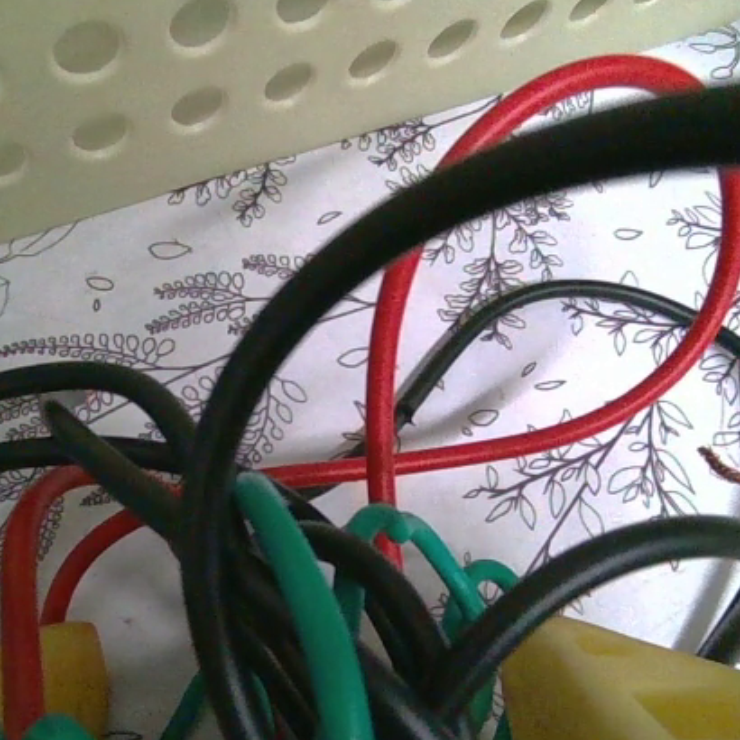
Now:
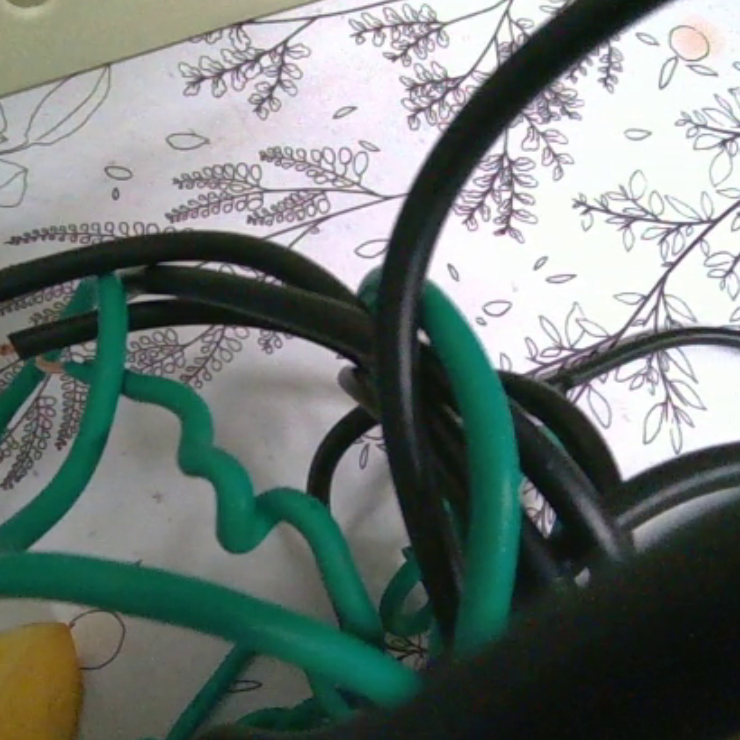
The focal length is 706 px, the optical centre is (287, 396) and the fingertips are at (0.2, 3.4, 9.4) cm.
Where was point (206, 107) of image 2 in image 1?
[190, 215]
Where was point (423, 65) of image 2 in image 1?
[409, 169]
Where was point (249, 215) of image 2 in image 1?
[231, 325]
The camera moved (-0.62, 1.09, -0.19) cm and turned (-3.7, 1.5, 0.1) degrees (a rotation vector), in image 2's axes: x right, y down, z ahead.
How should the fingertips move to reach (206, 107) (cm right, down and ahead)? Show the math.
In image 1: (190, 215)
Lens distortion: small
Corrected for the turn = (190, 215) rotated by (3.7, -1.5, -0.1) degrees = (169, 165)
Shift in y = 165 - 107 = 58 px
Pixels from centre = 165 - 396 = -231 px
Depth = (focal length * move down - pixels from centre * move ahead) / shift = (706 * 1.09 - (-231) * (-0.19)) / 58 = (769.54 - 43.89) / 58 = 725.65 / 58 = 12.5 cm
Right of the camera = (x - centre x) * depth / focal length = (206 - 287) * 12.5 / 706 = -1.4 cm
Down from the camera = (y - centre y) * depth / focal length = (107 - 396) * 12.5 / 706 = -5.1 cm
From the fingertips = (right, down, depth) - fingertips = (-1.4, -5.1, 12.5) - (0.2, 3.4, 9.4) = (-1.6, -8.5, 3.1) cm
Between the fingers? no
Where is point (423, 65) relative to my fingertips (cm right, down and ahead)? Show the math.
In image 1: (409, 169)
Lens distortion: small
Corrected for the turn = (409, 169) rotated by (3.7, -1.5, -0.1) degrees = (392, 118)
Shift in y = 118 - 65 = 53 px
Pixels from centre = 118 - 396 = -278 px
Depth = (focal length * move down - pixels from centre * move ahead) / shift = (706 * 1.09 - (-278) * (-0.19)) / 53 = (769.54 - 52.82) / 53 = 716.72 / 53 = 13.5 cm
Right of the camera = (x - centre x) * depth / focal length = (423 - 287) * 13.5 / 706 = 2.6 cm
Down from the camera = (y - centre y) * depth / focal length = (65 - 396) * 13.5 / 706 = -6.3 cm
From the fingertips = (right, down, depth) - fingertips = (2.6, -6.3, 13.5) - (0.2, 3.4, 9.4) = (2.4, -9.7, 4.1) cm
Between the fingers? no
